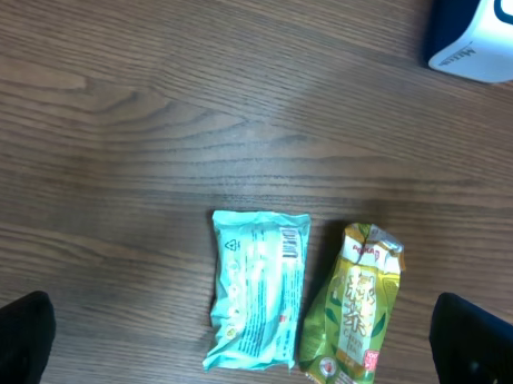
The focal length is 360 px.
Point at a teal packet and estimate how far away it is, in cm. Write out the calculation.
Pixel: (262, 237)
Edges: (215, 289), (301, 295)
Span in pixels = √((301 - 215)² + (295 - 289)²) = 86 px
True span ≈ 6.9 cm
Distance from the camera = focal length × true span / span in pixels = 360 × 6.9 / 86 = 28.9 cm
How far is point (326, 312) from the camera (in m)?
0.288
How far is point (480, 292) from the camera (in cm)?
35.8
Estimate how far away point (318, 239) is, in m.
0.323
